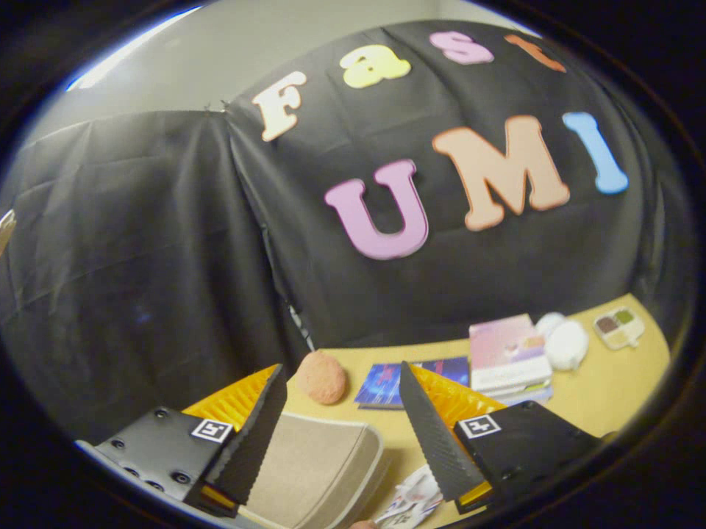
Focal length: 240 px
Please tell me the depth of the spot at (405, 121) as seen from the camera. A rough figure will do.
572 mm

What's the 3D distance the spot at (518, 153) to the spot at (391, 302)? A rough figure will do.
677 mm

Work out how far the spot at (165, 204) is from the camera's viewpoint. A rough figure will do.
602 mm

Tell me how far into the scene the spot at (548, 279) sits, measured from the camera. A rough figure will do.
555 mm

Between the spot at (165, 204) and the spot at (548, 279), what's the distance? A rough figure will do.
1252 mm

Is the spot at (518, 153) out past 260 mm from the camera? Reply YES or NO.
YES

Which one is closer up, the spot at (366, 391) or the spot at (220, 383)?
the spot at (366, 391)

